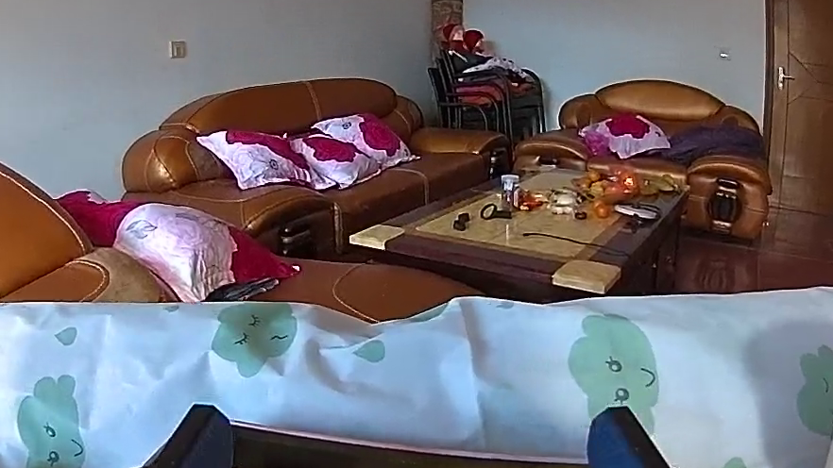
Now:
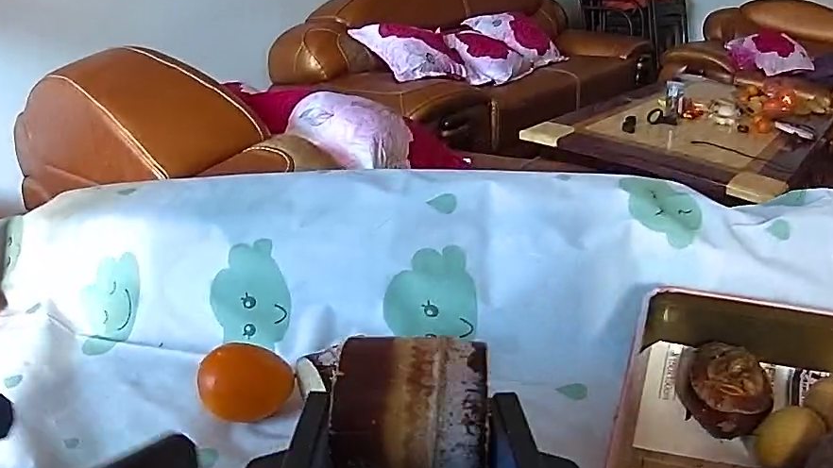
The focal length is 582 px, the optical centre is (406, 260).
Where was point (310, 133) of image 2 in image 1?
[134, 246]
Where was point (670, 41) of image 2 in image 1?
[527, 132]
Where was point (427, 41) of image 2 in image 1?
[272, 147]
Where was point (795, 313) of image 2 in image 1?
[334, 444]
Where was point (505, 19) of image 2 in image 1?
[355, 121]
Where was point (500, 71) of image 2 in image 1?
[345, 174]
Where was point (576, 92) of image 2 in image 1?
[424, 191]
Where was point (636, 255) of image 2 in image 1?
[213, 382]
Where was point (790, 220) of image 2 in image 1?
[388, 340]
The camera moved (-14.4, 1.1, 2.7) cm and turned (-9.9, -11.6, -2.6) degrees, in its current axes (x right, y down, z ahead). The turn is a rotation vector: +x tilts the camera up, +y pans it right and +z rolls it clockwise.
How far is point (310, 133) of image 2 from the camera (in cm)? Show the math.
Same point in image 1: (134, 246)
Lens distortion: too large to triangulate
Depth ≈ 130.7 cm
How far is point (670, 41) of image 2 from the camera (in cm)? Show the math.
Same point in image 1: (527, 132)
Lens distortion: too large to triangulate
Depth ≈ 359.6 cm
